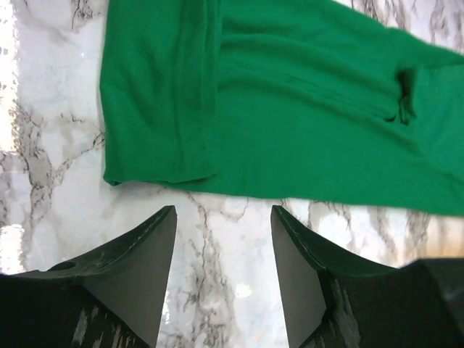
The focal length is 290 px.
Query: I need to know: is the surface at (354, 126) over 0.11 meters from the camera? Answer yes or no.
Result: yes
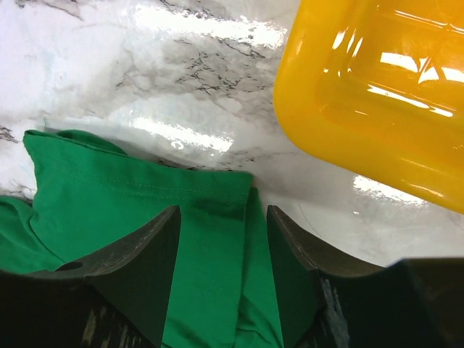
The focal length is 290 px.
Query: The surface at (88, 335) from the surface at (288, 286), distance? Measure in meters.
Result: ~0.061 meters
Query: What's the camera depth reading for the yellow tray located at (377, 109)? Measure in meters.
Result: ~0.124 meters
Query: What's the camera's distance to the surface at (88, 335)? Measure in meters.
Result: ~0.062 meters
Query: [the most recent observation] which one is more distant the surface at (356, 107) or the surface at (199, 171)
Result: the surface at (199, 171)
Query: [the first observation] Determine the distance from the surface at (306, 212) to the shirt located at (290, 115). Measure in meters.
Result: ~0.092 meters
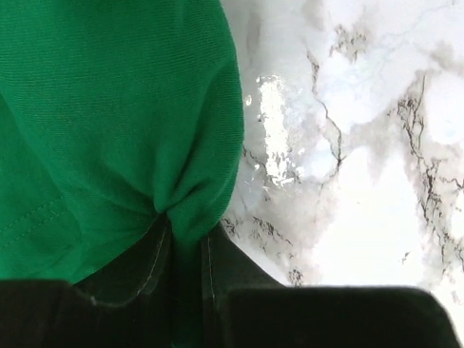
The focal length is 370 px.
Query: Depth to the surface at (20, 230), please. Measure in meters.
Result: ~0.136 meters
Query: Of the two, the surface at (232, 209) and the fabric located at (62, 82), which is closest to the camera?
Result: the fabric located at (62, 82)
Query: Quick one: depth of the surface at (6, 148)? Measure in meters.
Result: ~0.130 meters
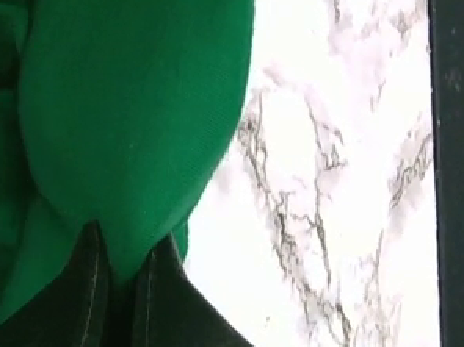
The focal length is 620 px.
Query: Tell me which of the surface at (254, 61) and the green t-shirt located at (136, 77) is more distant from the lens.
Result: the surface at (254, 61)
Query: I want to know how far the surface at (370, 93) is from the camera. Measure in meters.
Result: ~0.275 meters
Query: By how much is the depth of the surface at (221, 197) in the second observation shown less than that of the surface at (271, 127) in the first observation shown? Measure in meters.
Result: 0.083 meters
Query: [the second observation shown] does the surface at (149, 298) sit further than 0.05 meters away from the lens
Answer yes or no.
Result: yes
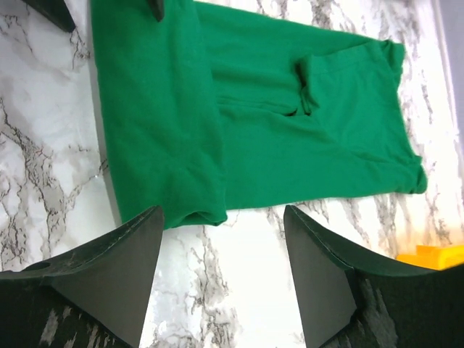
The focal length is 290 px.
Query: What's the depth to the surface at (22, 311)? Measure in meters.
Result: ~0.053 meters
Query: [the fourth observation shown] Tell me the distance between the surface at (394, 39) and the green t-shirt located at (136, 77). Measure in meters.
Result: ~0.190 meters
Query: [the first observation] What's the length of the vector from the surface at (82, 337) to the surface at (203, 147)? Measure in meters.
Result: ~0.157 meters
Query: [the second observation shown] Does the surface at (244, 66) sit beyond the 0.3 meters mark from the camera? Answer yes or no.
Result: no
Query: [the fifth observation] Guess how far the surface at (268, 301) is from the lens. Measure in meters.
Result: ~0.277 meters
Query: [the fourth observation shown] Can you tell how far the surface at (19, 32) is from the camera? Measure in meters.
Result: ~0.160 meters
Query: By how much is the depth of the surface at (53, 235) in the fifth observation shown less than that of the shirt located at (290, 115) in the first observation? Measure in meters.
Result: 0.058 meters
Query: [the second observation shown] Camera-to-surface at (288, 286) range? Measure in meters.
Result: ~0.096 meters
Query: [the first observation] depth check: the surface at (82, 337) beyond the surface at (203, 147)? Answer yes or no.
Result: no
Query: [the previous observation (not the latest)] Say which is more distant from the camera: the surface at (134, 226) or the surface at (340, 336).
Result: the surface at (340, 336)
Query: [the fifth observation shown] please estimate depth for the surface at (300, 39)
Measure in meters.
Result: ~0.331 meters
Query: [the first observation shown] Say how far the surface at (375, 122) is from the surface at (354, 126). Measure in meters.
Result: ~0.024 meters
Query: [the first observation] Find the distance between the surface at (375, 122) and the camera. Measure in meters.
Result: ~0.290 meters
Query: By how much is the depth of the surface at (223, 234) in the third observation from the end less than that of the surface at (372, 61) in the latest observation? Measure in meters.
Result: 0.267 meters
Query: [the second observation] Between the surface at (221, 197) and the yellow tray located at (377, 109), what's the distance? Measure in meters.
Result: ~0.092 meters
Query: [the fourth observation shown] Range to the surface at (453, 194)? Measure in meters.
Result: ~0.321 meters
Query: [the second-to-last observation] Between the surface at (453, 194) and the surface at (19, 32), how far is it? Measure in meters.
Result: ~0.237 meters
